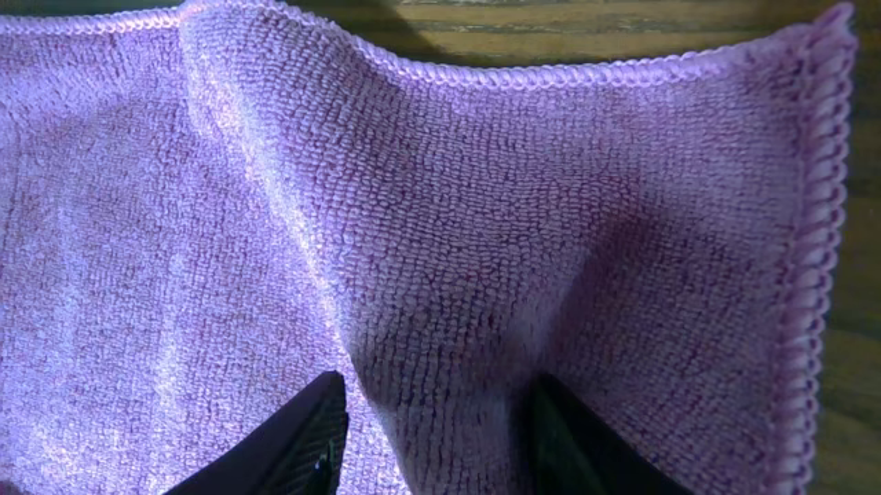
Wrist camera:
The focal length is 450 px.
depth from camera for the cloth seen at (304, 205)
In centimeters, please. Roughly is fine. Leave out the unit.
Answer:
10
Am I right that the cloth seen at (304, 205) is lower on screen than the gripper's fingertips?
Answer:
no
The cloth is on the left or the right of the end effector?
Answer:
left
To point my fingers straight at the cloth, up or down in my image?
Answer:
up
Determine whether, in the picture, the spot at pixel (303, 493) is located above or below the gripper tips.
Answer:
below
